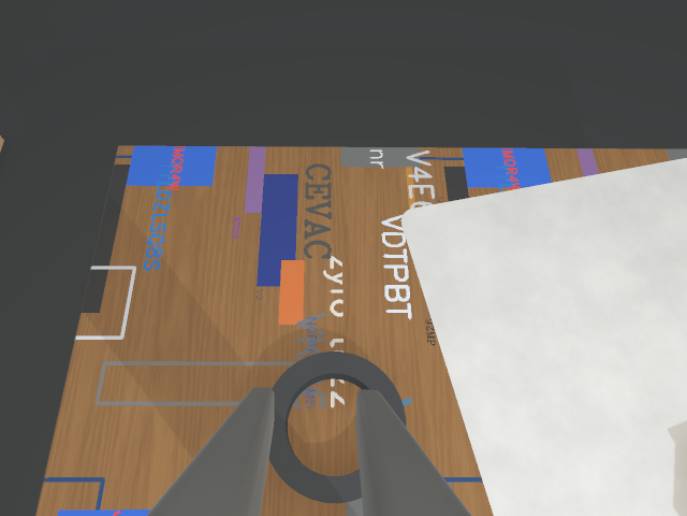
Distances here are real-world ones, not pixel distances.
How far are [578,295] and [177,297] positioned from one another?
0.368 meters

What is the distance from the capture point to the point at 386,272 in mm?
458

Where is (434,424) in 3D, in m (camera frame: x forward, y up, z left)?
(0.402, -0.137, -0.074)

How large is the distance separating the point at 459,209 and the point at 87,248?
1.207 meters

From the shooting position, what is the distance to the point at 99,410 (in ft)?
1.298

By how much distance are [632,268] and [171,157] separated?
470mm

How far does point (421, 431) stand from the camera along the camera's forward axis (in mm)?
399

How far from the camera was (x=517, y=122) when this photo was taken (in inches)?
63.15

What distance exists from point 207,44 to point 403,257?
154.5 cm

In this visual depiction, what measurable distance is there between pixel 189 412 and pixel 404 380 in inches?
7.14

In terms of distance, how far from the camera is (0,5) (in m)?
1.751

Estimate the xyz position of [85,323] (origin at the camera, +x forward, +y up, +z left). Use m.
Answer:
(0.426, -0.058, 0.230)

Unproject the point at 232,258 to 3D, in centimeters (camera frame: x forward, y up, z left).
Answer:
(45.8, -0.1, 10.5)

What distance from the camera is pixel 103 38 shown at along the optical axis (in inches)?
66.93

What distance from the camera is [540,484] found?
0.386 metres

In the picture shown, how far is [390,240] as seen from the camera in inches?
18.60

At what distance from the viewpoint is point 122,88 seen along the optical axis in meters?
1.606

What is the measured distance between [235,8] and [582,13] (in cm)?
128.6
